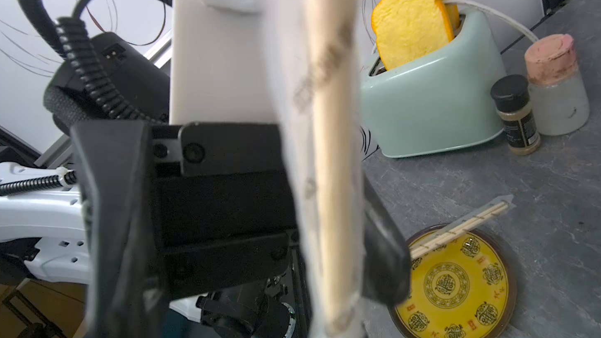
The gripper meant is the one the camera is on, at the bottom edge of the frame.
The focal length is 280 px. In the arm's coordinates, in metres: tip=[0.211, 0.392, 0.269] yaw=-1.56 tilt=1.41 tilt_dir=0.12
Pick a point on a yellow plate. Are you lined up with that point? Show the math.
Yellow plate: pixel (486, 293)
Where the gripper would land if lowered vertically: below the picture
Gap right in the picture ≈ 0.034 m
Gap up in the picture ≈ 0.128 m
Picture right, in the arm's axes = (cos(yaw), sin(yaw)) = (cos(-1.56), sin(-1.56)) = (0.011, -1.000)
Picture up, in the arm's axes = (-sin(yaw), cos(yaw)) = (1.000, 0.011)
Move = gap right × picture right + gap up × picture up = 0.034 × (0.011, -1.000) + 0.128 × (1.000, 0.011) = (0.128, -0.033) m
New position = tip + move = (0.211, 0.392) + (0.128, -0.033) = (0.339, 0.359) m
Distance to move = √(0.128² + (-0.033)²) = 0.132 m
Lined up (within 0.02 m)? 0.132 ≥ 0.02, so no
